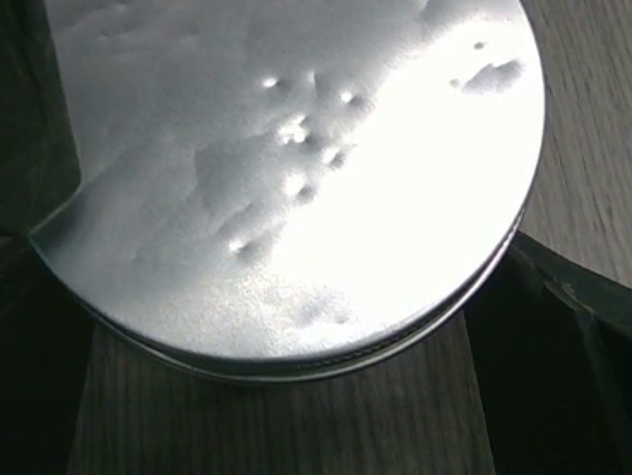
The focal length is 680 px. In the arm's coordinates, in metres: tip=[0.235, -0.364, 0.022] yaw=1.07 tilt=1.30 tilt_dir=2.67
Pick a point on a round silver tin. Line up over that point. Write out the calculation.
Round silver tin: pixel (300, 59)
Going straight down, the gripper lands at: (281, 223)
Gap right in the picture: about 0.008 m
Gap up in the picture: about 0.008 m
Picture right, in the arm's axes = (cos(yaw), sin(yaw)) = (cos(1.07), sin(1.07)) = (0.480, 0.877)
Picture up, in the arm's axes = (-sin(yaw), cos(yaw)) = (-0.877, 0.480)
Move = gap right * picture right + gap up * picture up = 0.008 * (0.480, 0.877) + 0.008 * (-0.877, 0.480) = (-0.003, 0.011) m
Goal = tip + move = (0.235, -0.364) + (-0.003, 0.011) = (0.232, -0.353) m
Length of the move = sqrt((-0.003)^2 + 0.011^2) = 0.011 m
Lined up before the move (within 0.02 m)? 0.011 < 0.02, so yes
